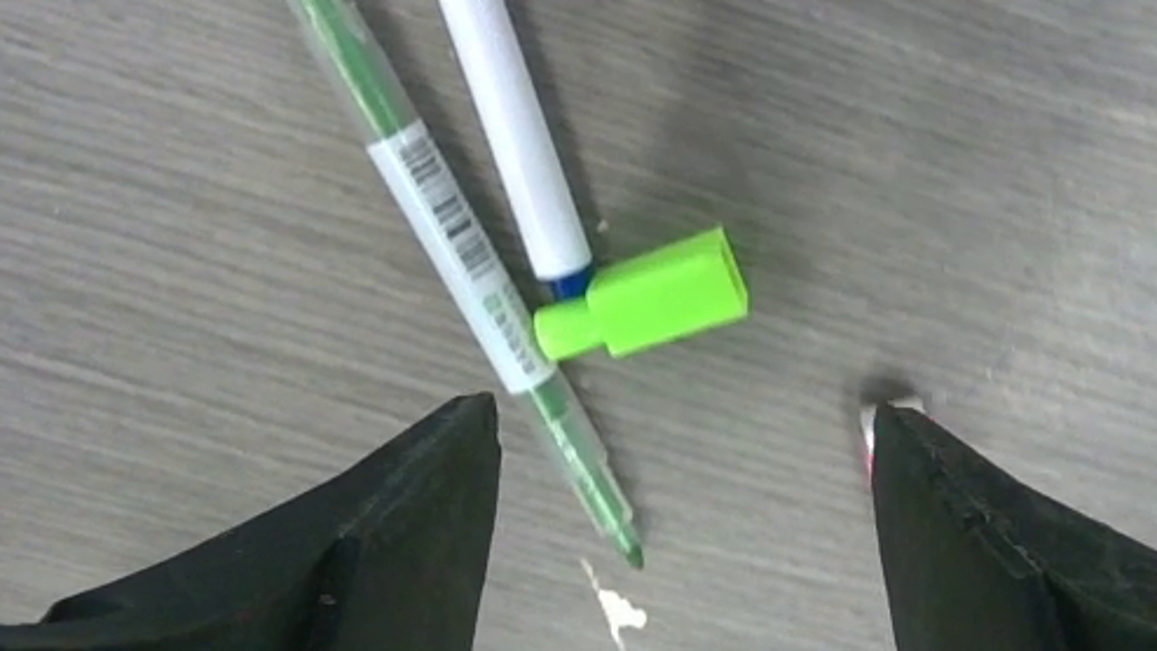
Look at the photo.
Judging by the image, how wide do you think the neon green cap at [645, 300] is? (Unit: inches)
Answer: 0.6 in
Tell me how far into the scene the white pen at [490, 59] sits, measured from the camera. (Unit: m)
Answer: 0.155 m
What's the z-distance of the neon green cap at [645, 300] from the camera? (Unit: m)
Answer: 0.165 m
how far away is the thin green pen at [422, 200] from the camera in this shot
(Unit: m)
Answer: 0.162 m
